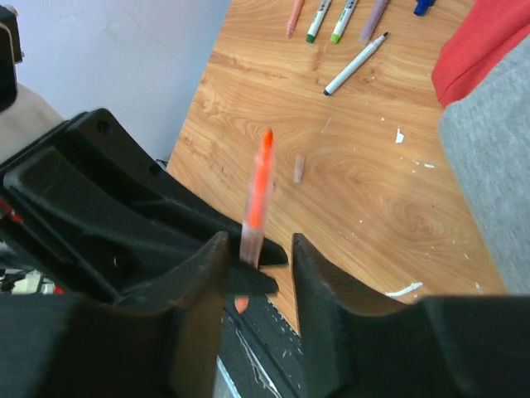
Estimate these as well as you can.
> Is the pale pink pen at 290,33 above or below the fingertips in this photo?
In the photo, the pale pink pen at 290,33 is above the fingertips.
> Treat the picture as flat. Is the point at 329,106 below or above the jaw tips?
The point at 329,106 appears above the jaw tips in the picture.
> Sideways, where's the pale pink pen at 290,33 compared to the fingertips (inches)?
1.8 in right or so.
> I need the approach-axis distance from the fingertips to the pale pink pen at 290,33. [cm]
38.8 cm from the fingertips.
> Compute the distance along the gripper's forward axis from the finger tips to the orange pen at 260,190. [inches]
0.4 in.
